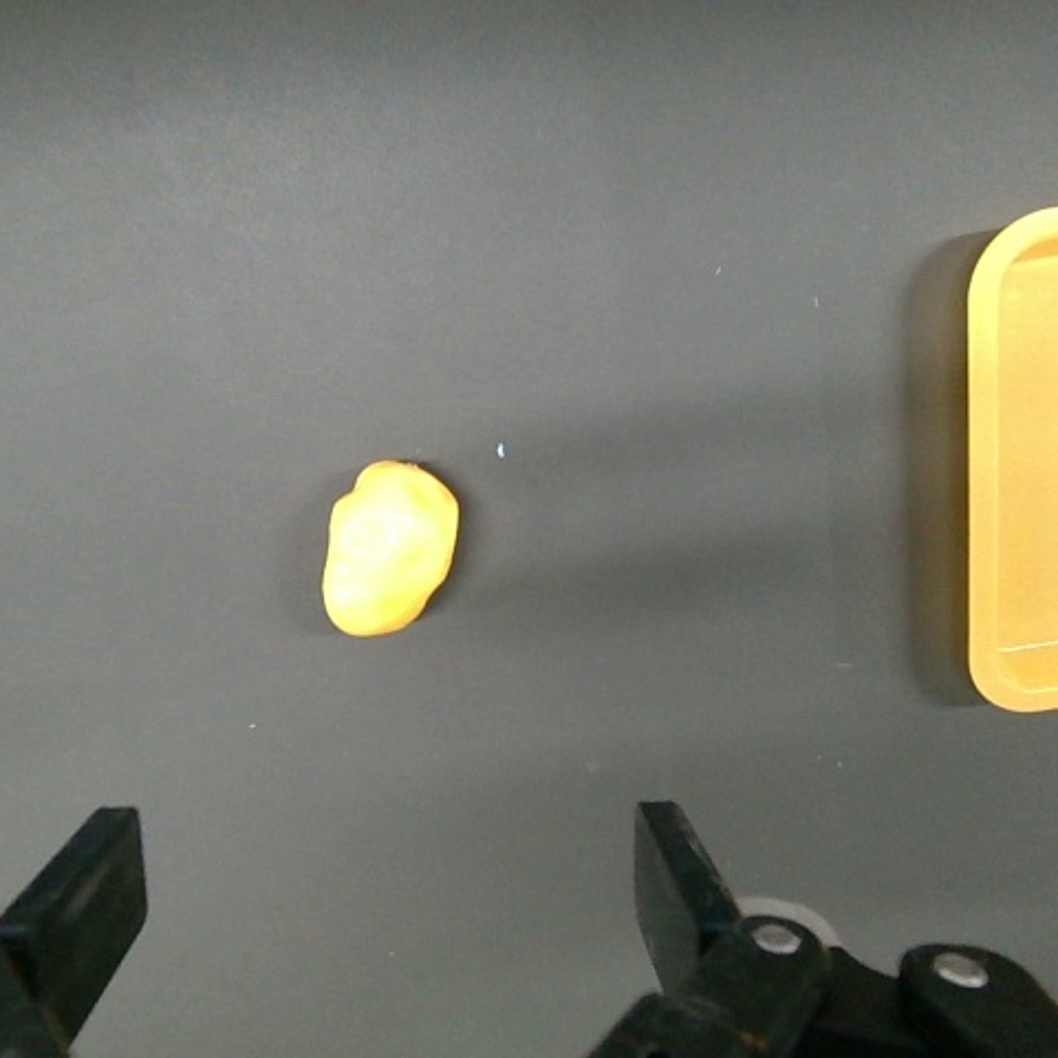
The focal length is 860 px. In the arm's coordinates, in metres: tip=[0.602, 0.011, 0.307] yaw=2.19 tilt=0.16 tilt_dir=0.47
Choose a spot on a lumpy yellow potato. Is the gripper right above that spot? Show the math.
Lumpy yellow potato: pixel (397, 523)
Where the gripper would land: (437, 526)
Gap right in the picture ≈ -0.020 m
Gap up in the picture ≈ 0.003 m
Picture right, in the arm's axes = (cos(yaw), sin(yaw)) = (cos(2.19), sin(2.19)) = (-0.580, 0.814)
Picture up, in the arm's axes = (-sin(yaw), cos(yaw)) = (-0.814, -0.580)
Move = gap right · picture right + gap up · picture up = -0.020 · (-0.580, 0.814) + 0.003 · (-0.814, -0.580) = (0.009, -0.018) m
Goal = tip + move = (0.602, 0.011) + (0.009, -0.018) = (0.611, -0.007) m
Length of the move = √(0.009² + (-0.018)²) = 0.02012 m
Lined up (within 0.02 m)? 0.02012 ≥ 0.02, so no
